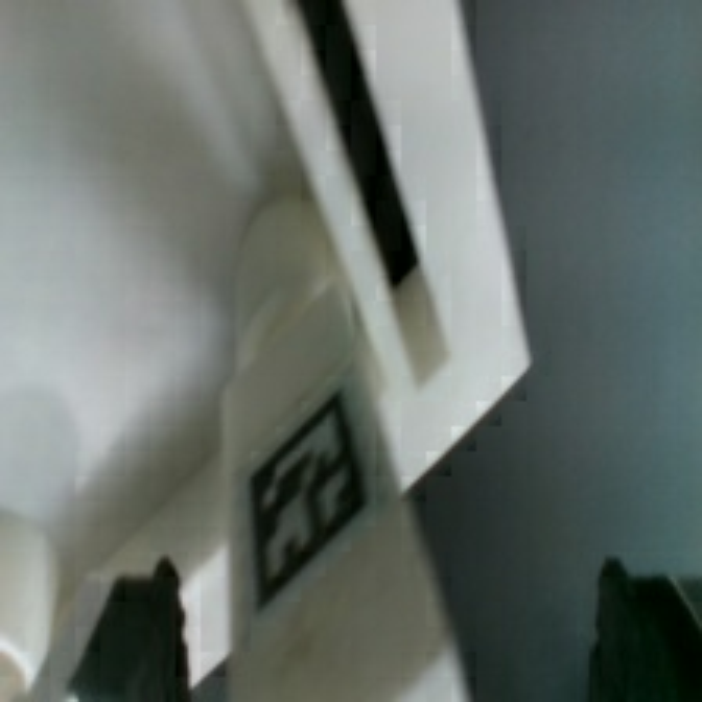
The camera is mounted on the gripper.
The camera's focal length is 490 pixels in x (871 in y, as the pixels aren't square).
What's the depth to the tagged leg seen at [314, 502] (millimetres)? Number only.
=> 85
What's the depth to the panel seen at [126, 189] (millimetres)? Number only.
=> 132
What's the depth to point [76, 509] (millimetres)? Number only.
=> 164
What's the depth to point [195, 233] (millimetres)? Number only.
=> 140
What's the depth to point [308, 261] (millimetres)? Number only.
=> 125
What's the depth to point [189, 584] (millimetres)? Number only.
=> 150
